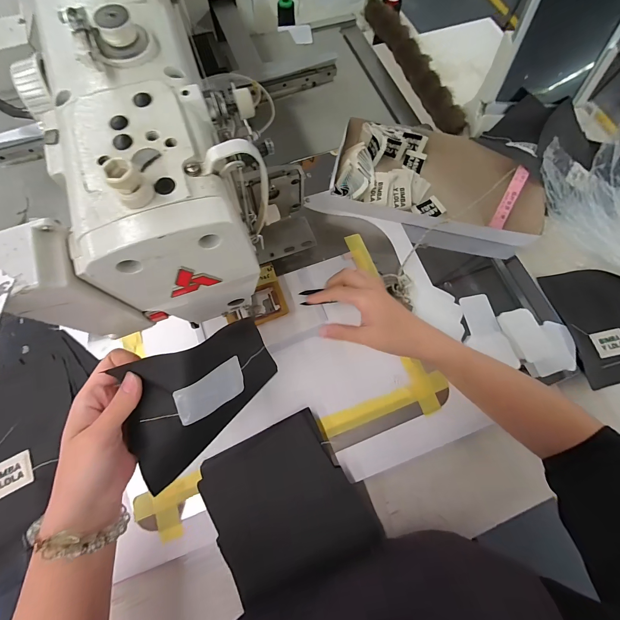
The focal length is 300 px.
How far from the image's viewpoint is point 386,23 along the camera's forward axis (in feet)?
1.863

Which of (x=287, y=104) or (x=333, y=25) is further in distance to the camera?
(x=333, y=25)

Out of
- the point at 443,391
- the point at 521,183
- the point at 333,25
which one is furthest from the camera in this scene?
the point at 333,25

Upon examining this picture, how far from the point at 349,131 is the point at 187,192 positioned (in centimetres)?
40.4

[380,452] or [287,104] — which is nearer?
[380,452]

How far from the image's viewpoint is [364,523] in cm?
36.2

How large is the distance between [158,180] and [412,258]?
36.2 centimetres

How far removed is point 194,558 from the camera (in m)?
0.389

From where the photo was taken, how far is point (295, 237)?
16.49 inches

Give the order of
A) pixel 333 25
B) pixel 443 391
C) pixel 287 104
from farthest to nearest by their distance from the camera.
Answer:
pixel 333 25 > pixel 287 104 > pixel 443 391

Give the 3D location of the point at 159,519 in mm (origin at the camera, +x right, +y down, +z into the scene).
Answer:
(-169, 233, 358)

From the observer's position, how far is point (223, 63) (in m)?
0.537

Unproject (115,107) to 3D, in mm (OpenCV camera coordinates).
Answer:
(-129, -135, 192)

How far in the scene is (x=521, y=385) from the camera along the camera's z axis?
0.327 m

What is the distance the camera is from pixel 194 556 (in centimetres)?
39.0

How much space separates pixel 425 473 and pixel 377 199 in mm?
379

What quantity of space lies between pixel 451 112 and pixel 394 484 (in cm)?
58.6

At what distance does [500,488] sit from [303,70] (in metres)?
0.661

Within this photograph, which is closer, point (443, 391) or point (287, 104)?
point (443, 391)

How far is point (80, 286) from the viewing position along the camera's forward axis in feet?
0.633

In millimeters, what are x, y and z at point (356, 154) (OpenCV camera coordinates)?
(73, -247, 465)

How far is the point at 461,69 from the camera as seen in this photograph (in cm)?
57.1

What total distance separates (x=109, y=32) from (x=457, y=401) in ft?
1.601
